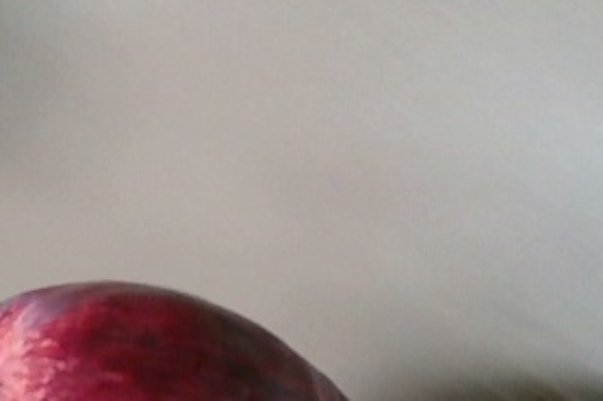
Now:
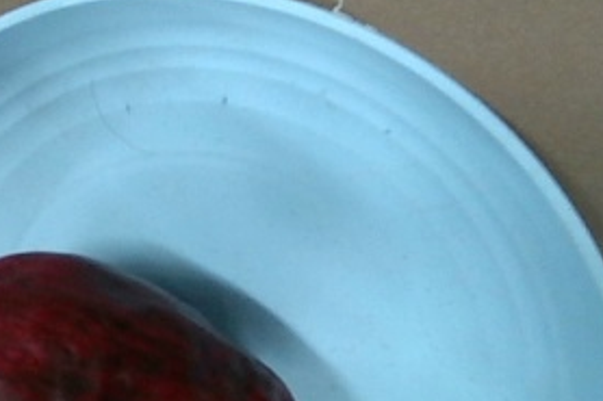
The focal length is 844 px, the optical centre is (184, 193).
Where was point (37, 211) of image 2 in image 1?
out of view
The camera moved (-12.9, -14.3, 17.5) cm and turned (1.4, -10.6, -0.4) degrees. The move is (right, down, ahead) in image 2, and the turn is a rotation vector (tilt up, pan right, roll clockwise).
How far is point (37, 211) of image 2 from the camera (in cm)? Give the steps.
Same point in image 1: out of view, so can't triangulate
Depth ≈ 21.4 cm
